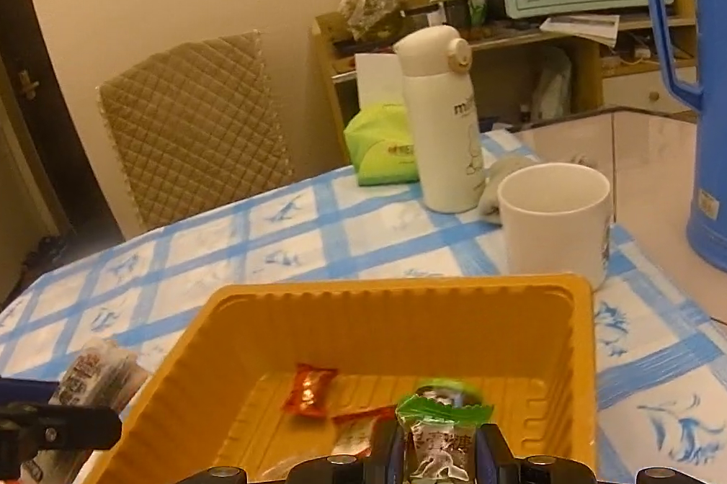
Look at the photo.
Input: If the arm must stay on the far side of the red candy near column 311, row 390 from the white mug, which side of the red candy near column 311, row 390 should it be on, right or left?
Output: left
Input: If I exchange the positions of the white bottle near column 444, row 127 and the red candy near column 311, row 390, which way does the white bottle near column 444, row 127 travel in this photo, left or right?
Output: left
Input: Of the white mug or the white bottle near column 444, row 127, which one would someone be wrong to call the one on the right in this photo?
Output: the white bottle
